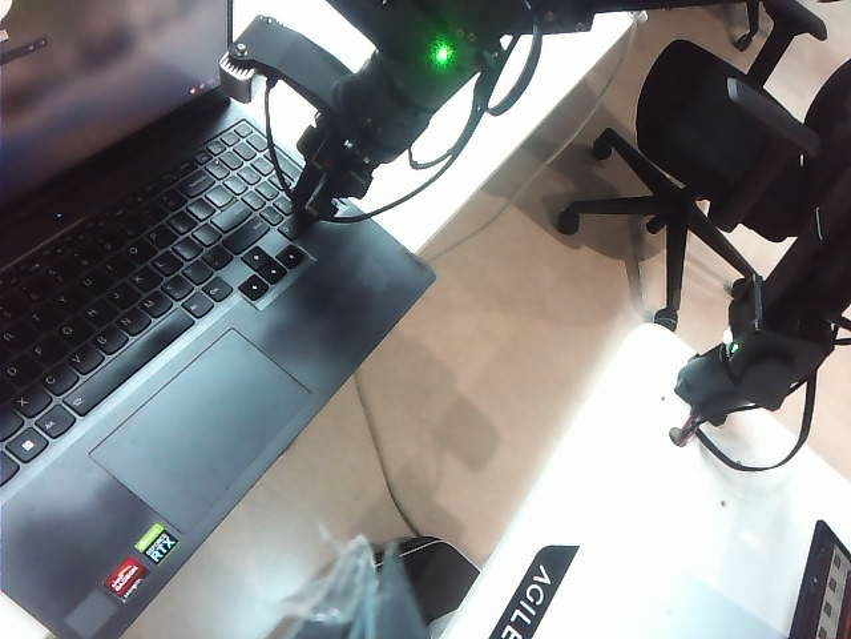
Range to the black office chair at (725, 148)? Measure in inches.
57.1 in or so.

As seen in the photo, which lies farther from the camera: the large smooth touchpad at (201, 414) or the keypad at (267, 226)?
It's the keypad.

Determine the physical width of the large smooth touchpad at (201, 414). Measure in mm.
Close to 77 mm.

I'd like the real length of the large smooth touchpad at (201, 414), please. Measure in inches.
About 4.6 in.

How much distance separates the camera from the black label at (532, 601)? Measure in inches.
Approximately 17.5 in.

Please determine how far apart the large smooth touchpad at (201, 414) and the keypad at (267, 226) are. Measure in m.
Roughly 0.163 m.

